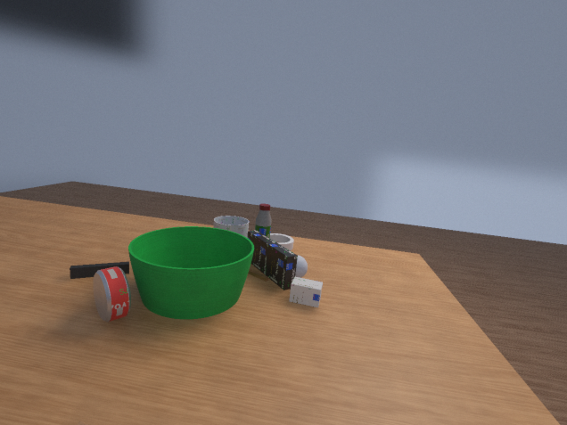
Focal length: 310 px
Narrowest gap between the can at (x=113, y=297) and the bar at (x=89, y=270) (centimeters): 11.9
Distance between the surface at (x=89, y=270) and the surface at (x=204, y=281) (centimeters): 30.1
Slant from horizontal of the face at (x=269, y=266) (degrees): 90
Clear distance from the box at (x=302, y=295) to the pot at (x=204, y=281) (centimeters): 8.9
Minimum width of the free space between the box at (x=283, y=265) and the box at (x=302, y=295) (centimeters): 1.9
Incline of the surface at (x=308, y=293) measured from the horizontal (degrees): 90
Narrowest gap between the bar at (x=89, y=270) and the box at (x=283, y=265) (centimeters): 27.5
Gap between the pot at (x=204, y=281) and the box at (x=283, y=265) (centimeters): 6.4
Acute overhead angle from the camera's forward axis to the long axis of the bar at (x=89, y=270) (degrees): 63
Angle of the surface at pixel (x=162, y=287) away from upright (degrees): 11
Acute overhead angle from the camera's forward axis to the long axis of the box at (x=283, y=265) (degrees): 35
